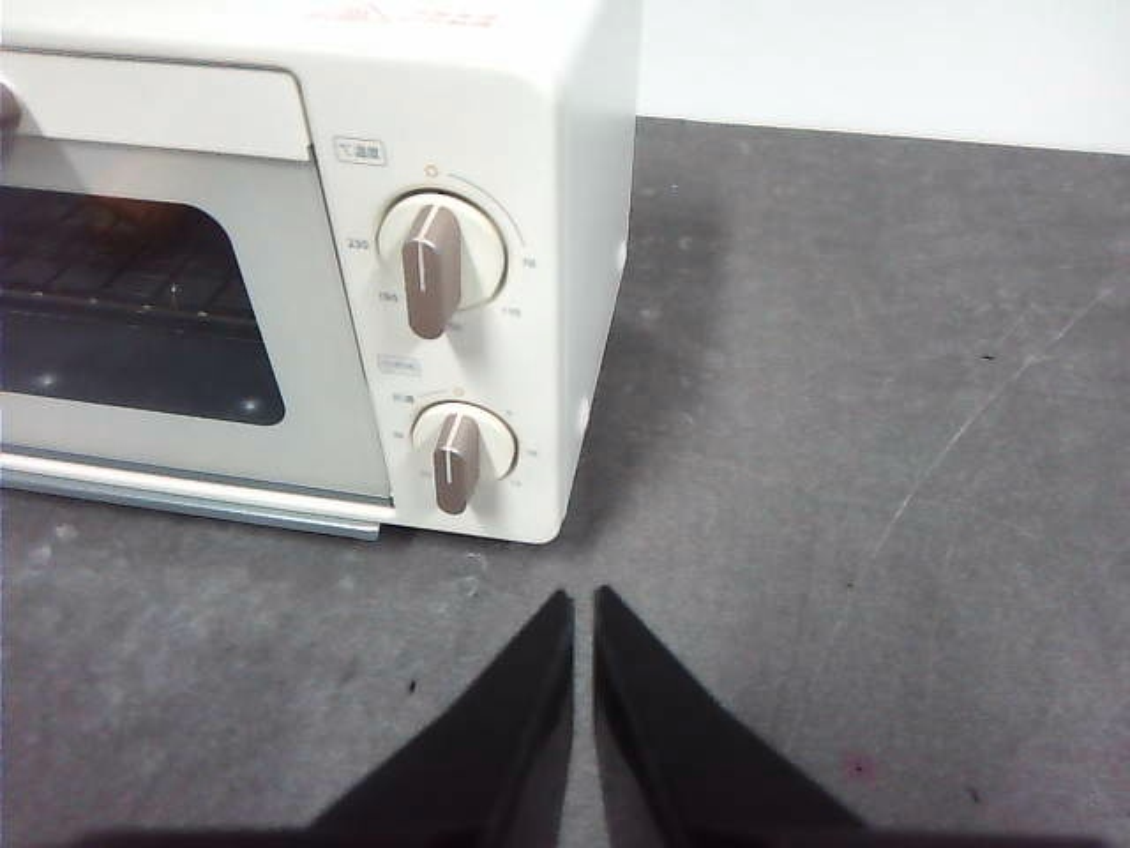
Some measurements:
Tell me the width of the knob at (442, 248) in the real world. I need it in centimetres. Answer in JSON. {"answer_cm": 2.9}
